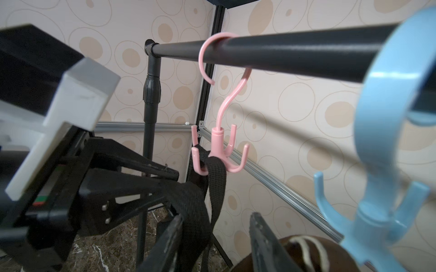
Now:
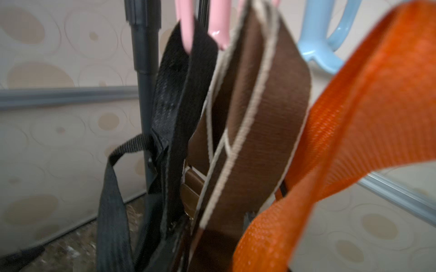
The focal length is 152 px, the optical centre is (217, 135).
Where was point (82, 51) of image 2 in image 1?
[121, 100]
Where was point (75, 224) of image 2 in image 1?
hidden
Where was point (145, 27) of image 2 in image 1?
[150, 103]
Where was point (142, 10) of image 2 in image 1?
[150, 96]
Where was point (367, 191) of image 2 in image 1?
[316, 226]
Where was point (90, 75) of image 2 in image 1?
[122, 114]
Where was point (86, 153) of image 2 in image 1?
hidden
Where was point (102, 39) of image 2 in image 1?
[135, 93]
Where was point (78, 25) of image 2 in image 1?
[123, 85]
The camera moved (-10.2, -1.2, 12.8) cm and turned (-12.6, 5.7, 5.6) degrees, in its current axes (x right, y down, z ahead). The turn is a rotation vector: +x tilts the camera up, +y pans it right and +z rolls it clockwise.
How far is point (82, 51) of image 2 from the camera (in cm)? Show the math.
Same point in image 1: (121, 100)
Lens distortion: small, but non-square pixels can throw off triangulation
Depth by eye ≈ 37.0 cm
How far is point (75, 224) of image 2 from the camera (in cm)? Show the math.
Same point in image 1: hidden, so can't triangulate
Depth by eye ≈ 54.8 cm
